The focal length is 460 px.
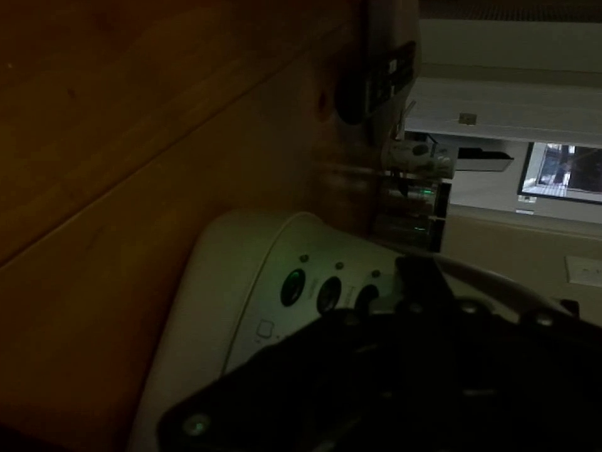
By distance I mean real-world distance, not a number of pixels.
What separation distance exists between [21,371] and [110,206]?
60mm

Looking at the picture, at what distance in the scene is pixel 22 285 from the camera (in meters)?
0.145

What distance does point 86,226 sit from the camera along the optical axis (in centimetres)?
16.4

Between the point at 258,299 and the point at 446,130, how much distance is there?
165.2 cm

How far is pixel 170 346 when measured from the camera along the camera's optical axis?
189 millimetres

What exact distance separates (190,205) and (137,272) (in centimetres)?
4.1

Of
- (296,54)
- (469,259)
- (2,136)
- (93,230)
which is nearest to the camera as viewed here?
(2,136)

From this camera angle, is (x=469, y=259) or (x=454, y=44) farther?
(x=454, y=44)

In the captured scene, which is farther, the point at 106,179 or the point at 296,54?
the point at 296,54

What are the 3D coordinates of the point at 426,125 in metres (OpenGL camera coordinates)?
(0.469, 0.375, -1.685)

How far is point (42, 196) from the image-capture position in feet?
0.482

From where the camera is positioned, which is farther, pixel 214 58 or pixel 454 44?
pixel 454 44

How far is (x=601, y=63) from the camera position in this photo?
1.459 meters

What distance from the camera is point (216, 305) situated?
166 mm

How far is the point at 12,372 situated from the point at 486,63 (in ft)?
5.810

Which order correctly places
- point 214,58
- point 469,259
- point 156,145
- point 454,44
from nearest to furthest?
point 156,145, point 214,58, point 469,259, point 454,44

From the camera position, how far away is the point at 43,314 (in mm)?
154

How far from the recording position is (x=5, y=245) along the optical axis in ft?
0.455

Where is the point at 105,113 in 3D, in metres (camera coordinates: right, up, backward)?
(-0.067, 0.039, -0.164)

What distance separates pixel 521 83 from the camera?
1480 mm

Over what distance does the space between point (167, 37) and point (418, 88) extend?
60.66 inches

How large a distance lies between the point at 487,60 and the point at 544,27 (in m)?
0.203

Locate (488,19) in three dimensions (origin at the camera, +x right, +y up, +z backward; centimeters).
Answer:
(66.1, 72.8, -157.8)
